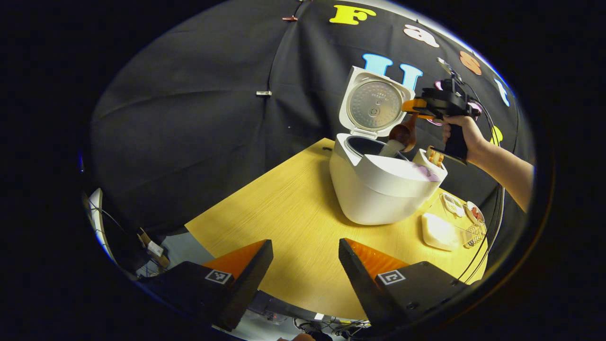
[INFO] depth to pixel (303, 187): 439 mm
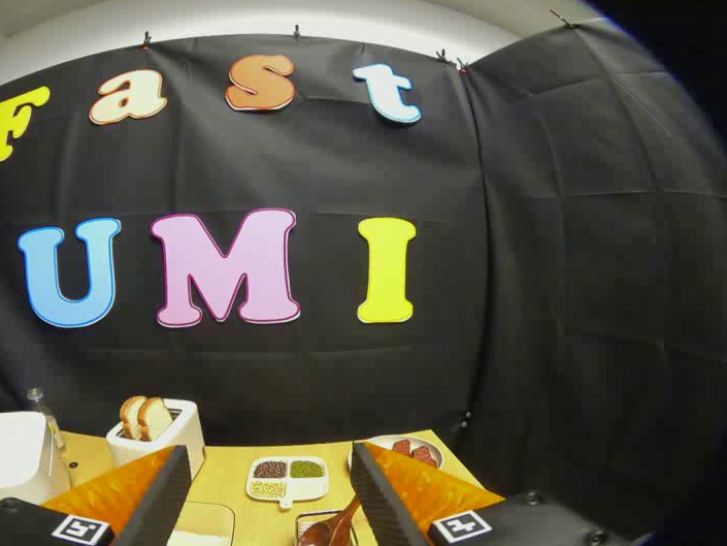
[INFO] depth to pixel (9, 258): 485 mm
